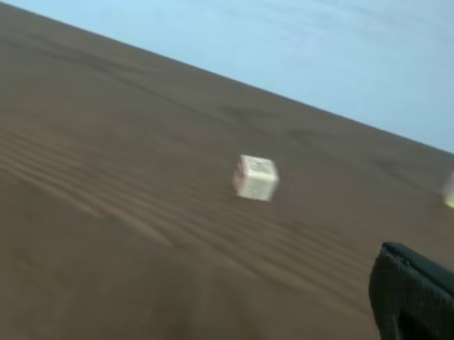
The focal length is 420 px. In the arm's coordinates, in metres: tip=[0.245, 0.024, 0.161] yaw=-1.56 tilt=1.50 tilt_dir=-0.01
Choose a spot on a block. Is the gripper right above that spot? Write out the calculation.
Block: at (254, 178)
Where the gripper would land: below the picture
Gap right in the picture: about 0.112 m
Gap up in the picture: about 0.240 m
Picture right, in the arm's axes = (cos(yaw), sin(yaw)) = (cos(-1.56), sin(-1.56)) = (0.011, -1.000)
Picture up, in the arm's axes = (-sin(yaw), cos(yaw)) = (1.000, 0.011)
Move = gap right * picture right + gap up * picture up = 0.112 * (0.011, -1.000) + 0.240 * (1.000, 0.011) = (0.241, -0.109) m
Goal = tip + move = (0.245, 0.024) + (0.241, -0.109) = (0.486, -0.085) m
Distance to move = sqrt(0.241^2 + (-0.109)^2) = 0.265 m
Lined up (within 0.02 m)? 0.265 >= 0.02, so no
